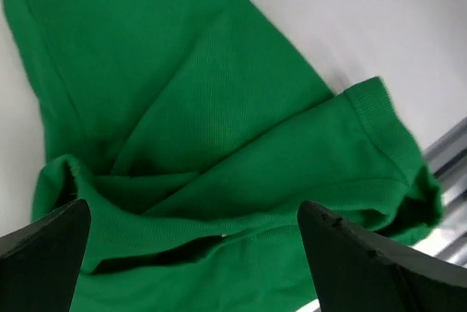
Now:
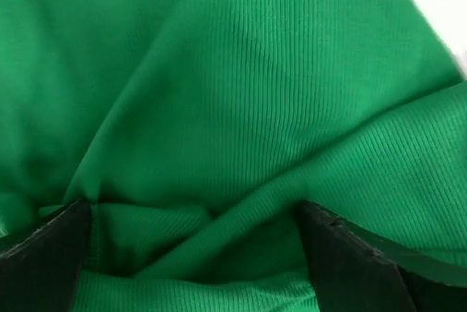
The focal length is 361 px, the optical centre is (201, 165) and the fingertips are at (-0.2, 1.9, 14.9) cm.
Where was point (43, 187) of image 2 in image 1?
[103, 160]
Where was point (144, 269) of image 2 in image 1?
[157, 203]
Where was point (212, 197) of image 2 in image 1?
[201, 161]
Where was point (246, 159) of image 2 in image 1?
[224, 137]
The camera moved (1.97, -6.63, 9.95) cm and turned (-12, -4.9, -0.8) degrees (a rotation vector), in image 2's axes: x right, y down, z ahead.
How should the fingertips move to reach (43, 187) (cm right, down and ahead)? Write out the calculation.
Match in image 1: (103, 160)
Lens distortion: small
Corrected for the turn = (103, 160) rotated by (12, 4.9, 0.8) degrees = (134, 83)
Parallax in y = 83 - 187 = -104 px
Pixels from centre = 83 - 165 = -82 px
Depth = (focal length * move down - pixels from centre * move ahead) / parallax = (361 * (-6.63) - (-82) * 9.95) / (-104) = (-2393.43 - (-815.9)) / (-104) = -1577.53 / (-104) = 15.2 cm
Right of the camera = (x - centre x) * depth / focal length = (43 - 201) * 15.2 / 361 = -6.7 cm
Down from the camera = (y - centre y) * depth / focal length = (187 - 165) * 15.2 / 361 = 0.9 cm
From the fingertips = (right, down, depth) - fingertips = (-6.7, 0.9, 15.2) - (-0.2, 1.9, 14.9) = (-6.5, -1.0, 0.3) cm
Between the fingers? no
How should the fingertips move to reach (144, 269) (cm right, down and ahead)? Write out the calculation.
Match in image 1: (157, 203)
Lens distortion: small
Corrected for the turn = (157, 203) rotated by (12, 4.9, 0.8) degrees = (188, 127)
Parallax in y = 127 - 269 = -142 px
Pixels from centre = 127 - 165 = -38 px
Depth = (focal length * move down - pixels from centre * move ahead) / parallax = (361 * (-6.63) - (-38) * 9.95) / (-142) = (-2393.43 - (-378.1)) / (-142) = -2015.33 / (-142) = 14.2 cm
Right of the camera = (x - centre x) * depth / focal length = (144 - 201) * 14.2 / 361 = -2.2 cm
Down from the camera = (y - centre y) * depth / focal length = (269 - 165) * 14.2 / 361 = 4.1 cm
From the fingertips = (right, down, depth) - fingertips = (-2.2, 4.1, 14.2) - (-0.2, 1.9, 14.9) = (-2.0, 2.2, -0.7) cm
Between the fingers? maybe
